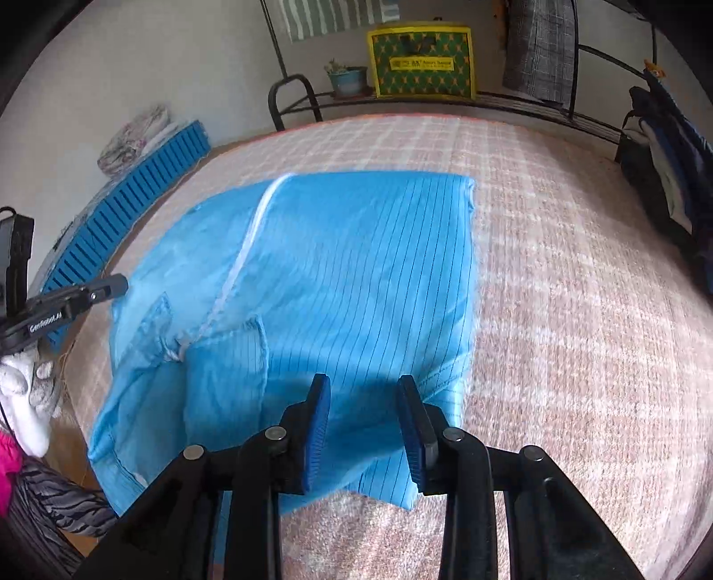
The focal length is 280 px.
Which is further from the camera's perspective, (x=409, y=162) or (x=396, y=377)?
(x=409, y=162)

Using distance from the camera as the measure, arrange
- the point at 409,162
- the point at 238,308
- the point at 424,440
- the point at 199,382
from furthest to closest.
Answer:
1. the point at 409,162
2. the point at 238,308
3. the point at 199,382
4. the point at 424,440

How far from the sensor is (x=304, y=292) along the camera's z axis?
0.152 m

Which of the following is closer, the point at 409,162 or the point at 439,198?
the point at 439,198

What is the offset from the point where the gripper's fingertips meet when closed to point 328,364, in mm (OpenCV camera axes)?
(-15, -10, -2)

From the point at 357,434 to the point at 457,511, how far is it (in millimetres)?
72

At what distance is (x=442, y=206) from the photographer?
15.9cm

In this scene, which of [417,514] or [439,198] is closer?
[417,514]

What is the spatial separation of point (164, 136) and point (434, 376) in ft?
7.673

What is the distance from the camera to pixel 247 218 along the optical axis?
202 millimetres

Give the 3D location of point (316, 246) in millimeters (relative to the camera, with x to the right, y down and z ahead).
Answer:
(-25, -39, 167)

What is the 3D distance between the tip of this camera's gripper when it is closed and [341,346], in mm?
20

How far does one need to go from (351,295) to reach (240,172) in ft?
1.289

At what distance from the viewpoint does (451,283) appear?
136 mm

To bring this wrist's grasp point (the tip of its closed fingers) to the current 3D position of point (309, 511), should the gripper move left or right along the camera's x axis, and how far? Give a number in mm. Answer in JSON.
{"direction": "left", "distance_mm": 26}

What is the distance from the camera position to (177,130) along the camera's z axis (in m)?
1.307

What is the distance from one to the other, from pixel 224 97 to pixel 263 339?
1938 millimetres

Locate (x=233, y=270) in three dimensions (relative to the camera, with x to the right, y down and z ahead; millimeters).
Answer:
(-88, -28, 180)

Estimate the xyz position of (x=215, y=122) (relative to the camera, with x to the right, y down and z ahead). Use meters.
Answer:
(-0.996, -1.319, 1.391)

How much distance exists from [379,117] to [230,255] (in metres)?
0.390

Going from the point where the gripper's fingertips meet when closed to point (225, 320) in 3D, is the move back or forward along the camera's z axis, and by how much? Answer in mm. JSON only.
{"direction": "forward", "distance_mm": 23}

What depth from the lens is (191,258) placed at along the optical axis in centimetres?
20.0

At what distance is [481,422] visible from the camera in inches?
4.90

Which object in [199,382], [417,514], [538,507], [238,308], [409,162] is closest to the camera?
[538,507]

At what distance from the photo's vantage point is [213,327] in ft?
0.478

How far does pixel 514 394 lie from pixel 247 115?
1939mm

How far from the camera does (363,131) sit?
364 millimetres
